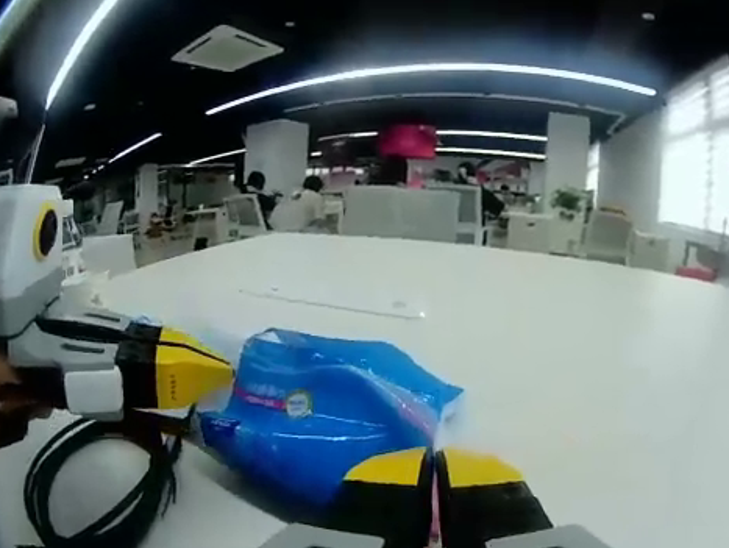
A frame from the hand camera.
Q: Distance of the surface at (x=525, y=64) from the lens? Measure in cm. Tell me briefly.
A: Maybe 281.9 cm.
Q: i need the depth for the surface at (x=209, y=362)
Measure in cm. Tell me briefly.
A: 16.3 cm or so.
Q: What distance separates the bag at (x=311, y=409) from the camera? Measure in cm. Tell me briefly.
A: It's roughly 15.0 cm from the lens.
